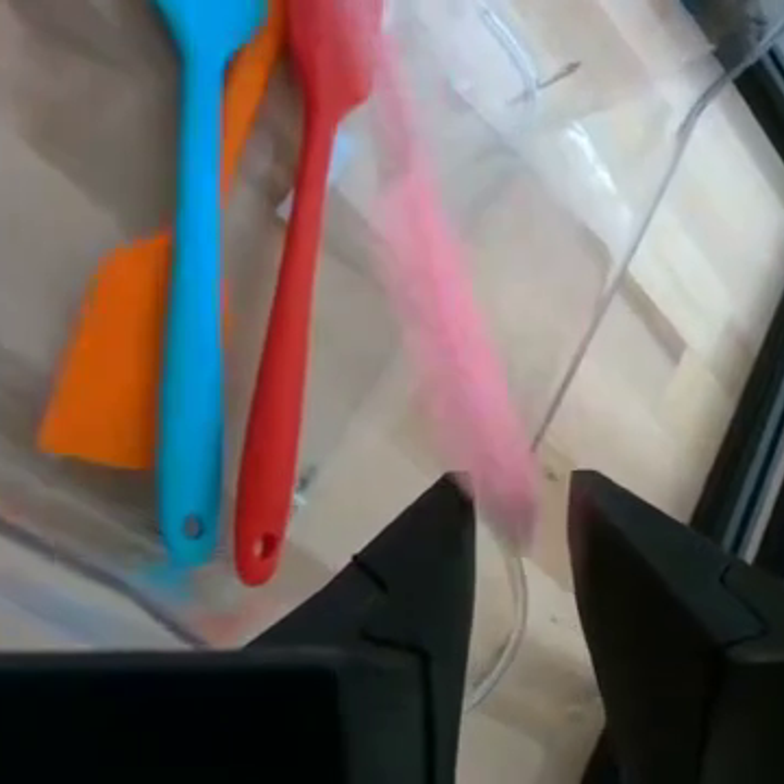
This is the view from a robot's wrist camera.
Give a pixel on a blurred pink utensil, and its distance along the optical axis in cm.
(x=419, y=260), 24.7 cm
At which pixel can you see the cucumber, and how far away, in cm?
There isn't a cucumber in this view.
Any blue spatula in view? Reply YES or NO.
YES.
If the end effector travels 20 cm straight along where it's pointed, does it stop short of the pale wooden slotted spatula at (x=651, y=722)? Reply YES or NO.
I can't find the pale wooden slotted spatula in this picture.
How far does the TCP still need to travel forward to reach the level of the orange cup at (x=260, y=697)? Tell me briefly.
I can't see the orange cup here.
